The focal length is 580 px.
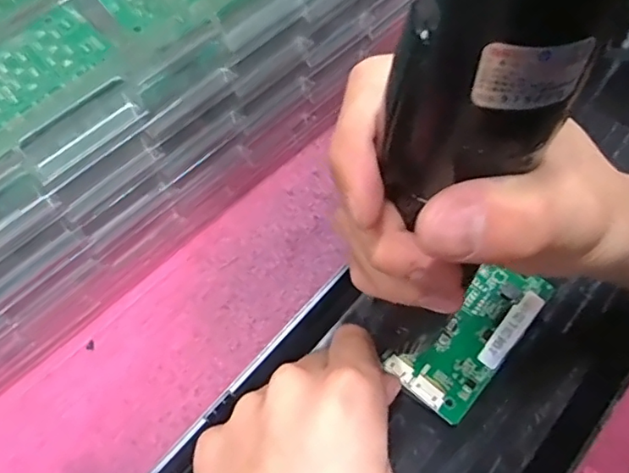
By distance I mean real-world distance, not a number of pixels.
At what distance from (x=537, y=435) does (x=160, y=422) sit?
0.188 metres

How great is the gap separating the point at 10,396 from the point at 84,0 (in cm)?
20.4

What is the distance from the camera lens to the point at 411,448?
0.937 feet

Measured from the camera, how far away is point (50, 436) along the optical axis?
28.4 centimetres

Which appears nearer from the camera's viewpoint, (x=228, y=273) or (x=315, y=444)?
(x=315, y=444)

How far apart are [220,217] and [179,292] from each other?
0.051 metres

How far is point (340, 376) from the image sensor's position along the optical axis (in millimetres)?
208

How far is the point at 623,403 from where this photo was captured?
0.292 m

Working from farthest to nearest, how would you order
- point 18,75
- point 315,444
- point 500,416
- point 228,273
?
point 228,273 → point 500,416 → point 18,75 → point 315,444

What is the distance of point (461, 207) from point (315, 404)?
3.95 inches

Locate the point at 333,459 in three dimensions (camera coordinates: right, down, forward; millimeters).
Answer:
(6, 73, 192)

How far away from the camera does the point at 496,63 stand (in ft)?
0.372

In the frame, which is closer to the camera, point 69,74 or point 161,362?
point 69,74

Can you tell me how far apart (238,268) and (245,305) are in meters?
0.023

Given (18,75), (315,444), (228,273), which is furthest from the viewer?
(228,273)

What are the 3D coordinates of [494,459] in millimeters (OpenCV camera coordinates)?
(88, 109, 287)

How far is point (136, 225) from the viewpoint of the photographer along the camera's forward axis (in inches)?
11.89

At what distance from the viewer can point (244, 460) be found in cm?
20.3

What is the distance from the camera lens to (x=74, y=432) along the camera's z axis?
285 millimetres

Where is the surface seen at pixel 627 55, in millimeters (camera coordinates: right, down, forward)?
(211, -122, 394)

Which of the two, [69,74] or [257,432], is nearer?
[257,432]

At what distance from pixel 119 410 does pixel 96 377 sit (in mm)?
21

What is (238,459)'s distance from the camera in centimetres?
20.6
